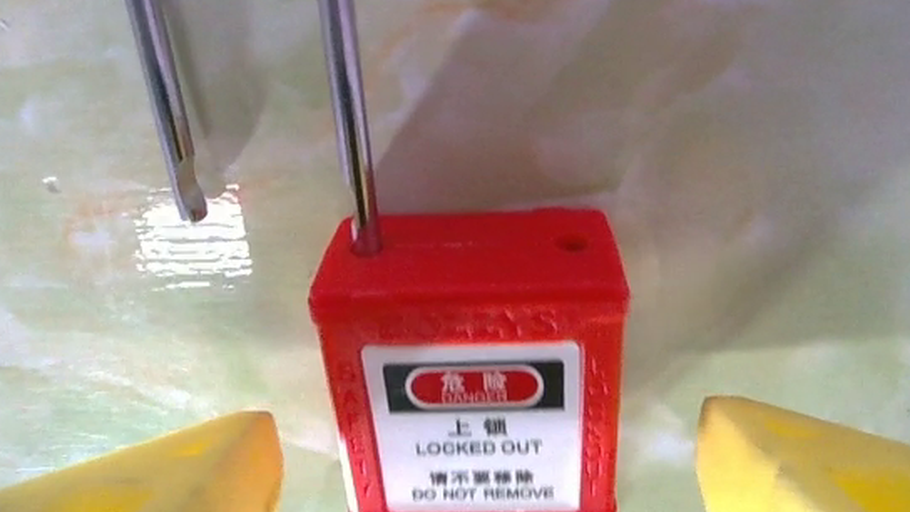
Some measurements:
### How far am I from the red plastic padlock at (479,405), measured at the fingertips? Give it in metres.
0.012

